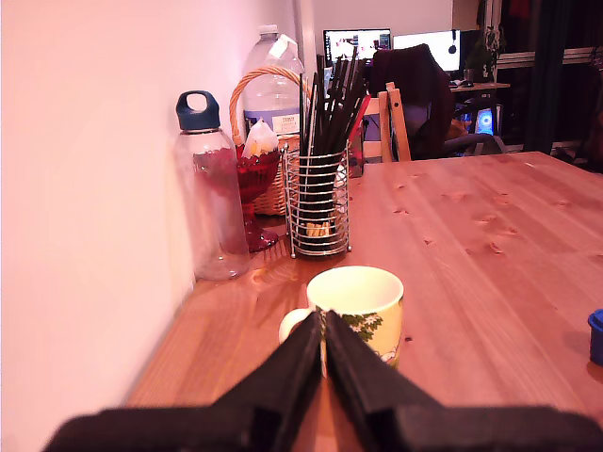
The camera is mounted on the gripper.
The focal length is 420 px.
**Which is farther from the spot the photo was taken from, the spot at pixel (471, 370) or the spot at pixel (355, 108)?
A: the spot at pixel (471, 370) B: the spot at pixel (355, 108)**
B

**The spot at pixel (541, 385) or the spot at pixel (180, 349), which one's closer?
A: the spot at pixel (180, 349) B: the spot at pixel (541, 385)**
B

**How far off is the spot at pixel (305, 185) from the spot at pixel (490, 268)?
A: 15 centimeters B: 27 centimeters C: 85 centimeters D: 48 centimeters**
B

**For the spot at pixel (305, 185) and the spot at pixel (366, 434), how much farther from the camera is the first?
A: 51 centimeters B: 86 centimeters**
A

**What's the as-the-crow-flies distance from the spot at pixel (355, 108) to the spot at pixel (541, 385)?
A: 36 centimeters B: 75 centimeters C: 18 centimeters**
A

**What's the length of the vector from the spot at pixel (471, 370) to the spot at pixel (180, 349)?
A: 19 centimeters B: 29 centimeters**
B

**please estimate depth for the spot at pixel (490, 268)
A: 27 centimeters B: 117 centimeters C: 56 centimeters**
C

